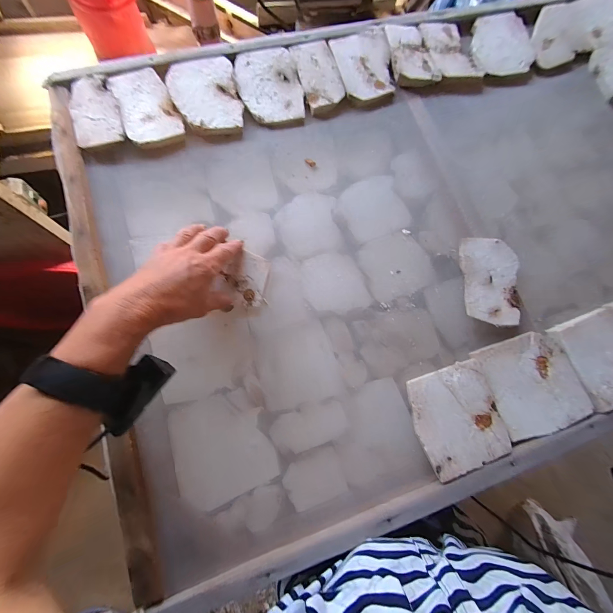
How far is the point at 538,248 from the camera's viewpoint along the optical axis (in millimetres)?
446

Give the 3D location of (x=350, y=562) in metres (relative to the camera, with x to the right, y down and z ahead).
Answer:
(0.038, 0.221, 0.236)

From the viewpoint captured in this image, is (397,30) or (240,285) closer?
(240,285)

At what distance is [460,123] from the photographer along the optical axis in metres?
0.44

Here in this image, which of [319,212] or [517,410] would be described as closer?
[517,410]

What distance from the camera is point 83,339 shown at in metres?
0.21

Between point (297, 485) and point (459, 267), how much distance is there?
1.138ft

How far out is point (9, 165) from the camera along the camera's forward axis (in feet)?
2.40

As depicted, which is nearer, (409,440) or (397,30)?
(409,440)

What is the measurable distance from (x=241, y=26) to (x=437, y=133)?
0.72 metres

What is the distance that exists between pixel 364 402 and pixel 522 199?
16.79 inches

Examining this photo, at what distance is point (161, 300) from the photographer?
24.2cm

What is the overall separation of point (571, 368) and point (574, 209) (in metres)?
0.30

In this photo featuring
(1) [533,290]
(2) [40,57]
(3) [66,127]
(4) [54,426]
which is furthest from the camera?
(2) [40,57]

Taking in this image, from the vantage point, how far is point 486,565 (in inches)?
9.17

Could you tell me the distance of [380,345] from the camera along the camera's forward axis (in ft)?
1.30

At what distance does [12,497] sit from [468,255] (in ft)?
1.57

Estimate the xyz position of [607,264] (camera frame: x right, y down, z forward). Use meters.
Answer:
(0.452, -0.063, 0.410)

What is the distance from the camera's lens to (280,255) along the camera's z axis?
41.0 centimetres

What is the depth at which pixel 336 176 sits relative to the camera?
1.444 ft

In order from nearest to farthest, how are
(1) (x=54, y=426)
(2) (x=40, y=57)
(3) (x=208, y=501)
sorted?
1. (1) (x=54, y=426)
2. (3) (x=208, y=501)
3. (2) (x=40, y=57)

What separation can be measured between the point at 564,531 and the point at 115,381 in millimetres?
1474

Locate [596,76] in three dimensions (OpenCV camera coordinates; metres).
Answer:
(0.501, -0.397, 0.473)
